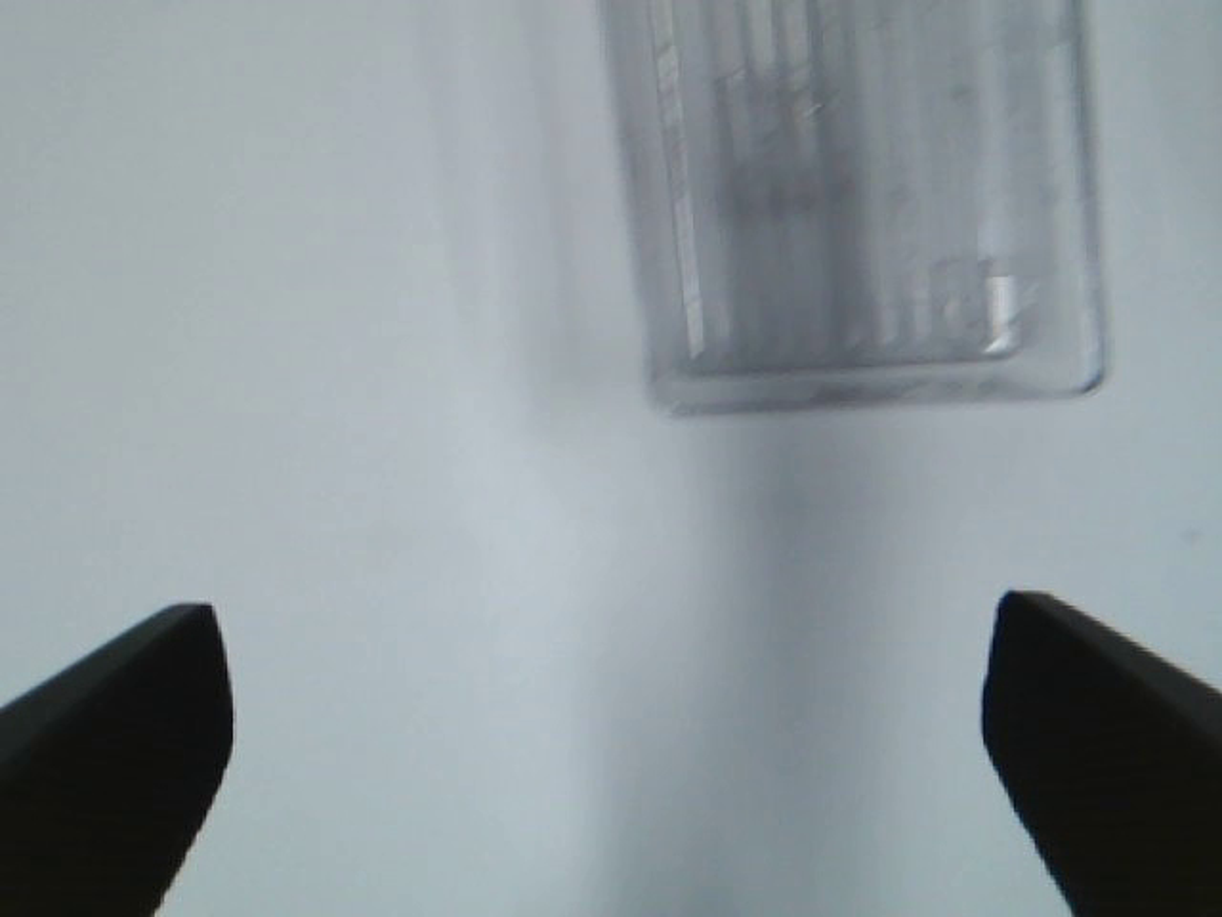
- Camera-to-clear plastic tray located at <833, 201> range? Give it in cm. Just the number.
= 31.7
